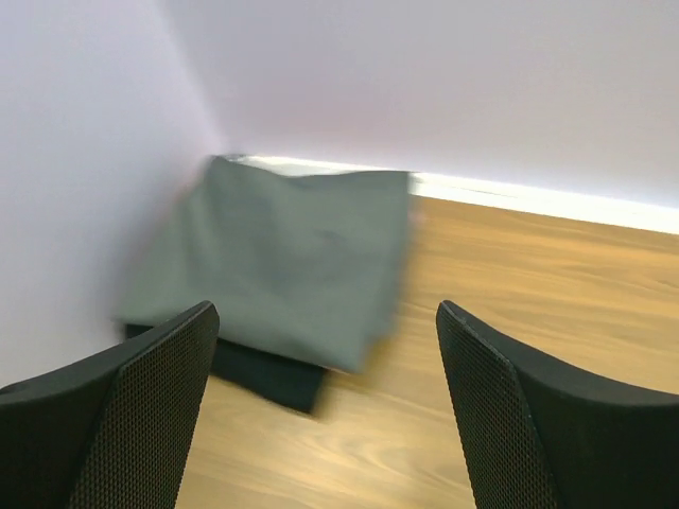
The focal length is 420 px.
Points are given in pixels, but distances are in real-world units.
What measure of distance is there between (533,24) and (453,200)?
0.217 meters

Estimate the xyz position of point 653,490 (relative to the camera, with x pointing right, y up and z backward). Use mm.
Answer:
(39, -29, -51)

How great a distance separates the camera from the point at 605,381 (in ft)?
0.262

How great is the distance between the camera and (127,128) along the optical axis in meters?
0.428

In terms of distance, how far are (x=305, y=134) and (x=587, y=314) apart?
40.6 cm

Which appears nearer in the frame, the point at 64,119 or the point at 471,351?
the point at 471,351

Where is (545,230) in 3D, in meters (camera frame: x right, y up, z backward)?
(0.243, 0.035, -0.493)

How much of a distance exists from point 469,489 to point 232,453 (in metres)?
0.227

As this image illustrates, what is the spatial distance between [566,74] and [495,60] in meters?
0.066

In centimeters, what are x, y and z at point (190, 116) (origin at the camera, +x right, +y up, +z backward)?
(-19.3, 18.2, -52.4)

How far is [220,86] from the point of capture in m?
0.529

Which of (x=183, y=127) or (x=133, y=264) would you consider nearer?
(x=133, y=264)

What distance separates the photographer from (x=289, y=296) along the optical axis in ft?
1.291

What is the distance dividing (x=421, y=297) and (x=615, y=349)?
0.658 ft

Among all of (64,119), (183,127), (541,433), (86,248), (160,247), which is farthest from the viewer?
(183,127)

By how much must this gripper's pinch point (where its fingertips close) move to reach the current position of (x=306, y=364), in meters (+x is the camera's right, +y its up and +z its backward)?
(-0.028, -0.081, -0.245)

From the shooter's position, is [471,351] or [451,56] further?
[451,56]

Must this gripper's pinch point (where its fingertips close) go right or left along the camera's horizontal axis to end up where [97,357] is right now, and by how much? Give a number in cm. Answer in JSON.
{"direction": "left", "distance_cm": 5.0}

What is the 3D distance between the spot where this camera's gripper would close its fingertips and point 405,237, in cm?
28.9

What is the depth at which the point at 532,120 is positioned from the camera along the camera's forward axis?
0.441 meters

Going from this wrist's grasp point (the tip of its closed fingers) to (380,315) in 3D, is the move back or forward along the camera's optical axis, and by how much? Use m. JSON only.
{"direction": "forward", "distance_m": 0.243}

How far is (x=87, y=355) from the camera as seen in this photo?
0.427m

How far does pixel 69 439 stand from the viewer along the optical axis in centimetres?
7.1

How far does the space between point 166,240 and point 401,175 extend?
0.262 metres

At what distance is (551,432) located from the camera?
0.227ft

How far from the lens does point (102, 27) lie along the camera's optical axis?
0.378 metres

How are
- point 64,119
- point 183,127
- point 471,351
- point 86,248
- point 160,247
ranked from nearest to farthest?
point 471,351
point 64,119
point 86,248
point 160,247
point 183,127
